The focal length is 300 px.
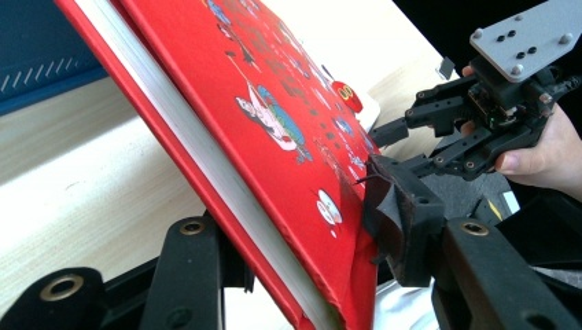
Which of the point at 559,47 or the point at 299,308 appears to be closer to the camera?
the point at 299,308

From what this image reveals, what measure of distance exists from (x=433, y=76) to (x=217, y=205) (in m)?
0.451

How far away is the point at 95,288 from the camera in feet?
0.185

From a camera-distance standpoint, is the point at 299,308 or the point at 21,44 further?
the point at 21,44

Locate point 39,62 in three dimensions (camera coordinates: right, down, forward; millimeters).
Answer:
(-162, -66, 190)

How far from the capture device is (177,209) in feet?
0.715

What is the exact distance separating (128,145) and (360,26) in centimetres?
33.2

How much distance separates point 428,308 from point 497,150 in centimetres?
15.5

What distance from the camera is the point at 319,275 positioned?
0.221ft

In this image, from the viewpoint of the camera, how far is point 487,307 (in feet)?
0.168

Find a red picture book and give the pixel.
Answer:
(275,124)

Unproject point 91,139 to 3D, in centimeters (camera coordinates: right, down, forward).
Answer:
(-14.3, -1.8, 21.2)

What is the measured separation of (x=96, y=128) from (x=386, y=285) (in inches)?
10.92

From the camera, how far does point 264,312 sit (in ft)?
0.708

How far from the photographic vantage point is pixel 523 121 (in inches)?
8.88

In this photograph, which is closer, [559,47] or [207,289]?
[207,289]

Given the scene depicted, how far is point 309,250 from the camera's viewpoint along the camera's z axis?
69 mm

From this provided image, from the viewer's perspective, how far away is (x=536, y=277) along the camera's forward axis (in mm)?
56
